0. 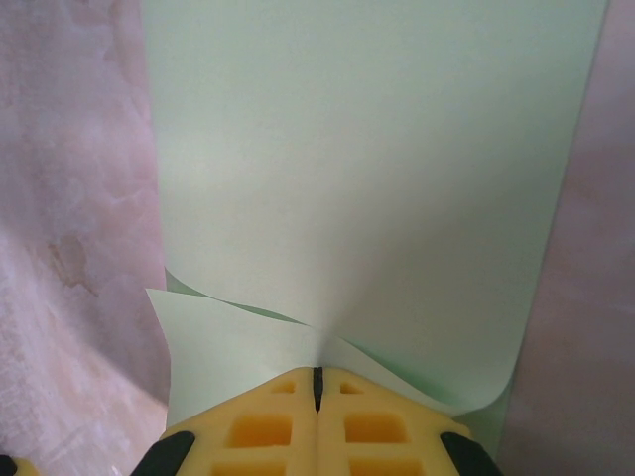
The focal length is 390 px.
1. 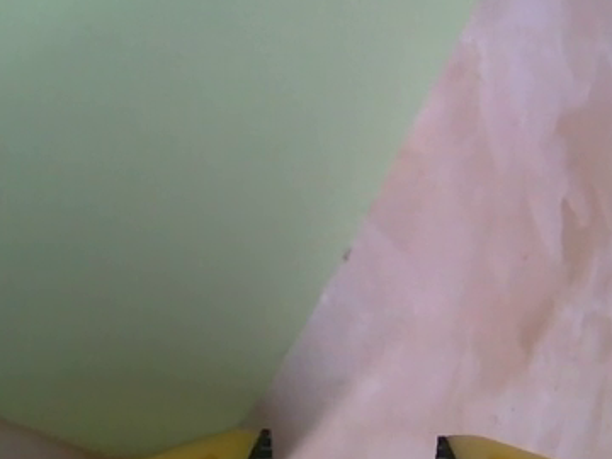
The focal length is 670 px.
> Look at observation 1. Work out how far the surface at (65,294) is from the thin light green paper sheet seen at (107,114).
22 mm.
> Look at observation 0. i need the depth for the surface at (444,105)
64 mm.
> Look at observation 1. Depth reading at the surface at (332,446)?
109 mm.
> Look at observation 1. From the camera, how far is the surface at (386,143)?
112 mm.
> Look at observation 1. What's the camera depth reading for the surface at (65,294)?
81 mm.
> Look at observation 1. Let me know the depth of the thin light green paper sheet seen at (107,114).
83 mm.
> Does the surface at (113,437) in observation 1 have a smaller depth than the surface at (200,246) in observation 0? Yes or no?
Yes.
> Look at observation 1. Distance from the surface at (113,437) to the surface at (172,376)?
10 mm.
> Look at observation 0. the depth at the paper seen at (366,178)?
76 mm.
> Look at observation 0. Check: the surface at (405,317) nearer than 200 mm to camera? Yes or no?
Yes.
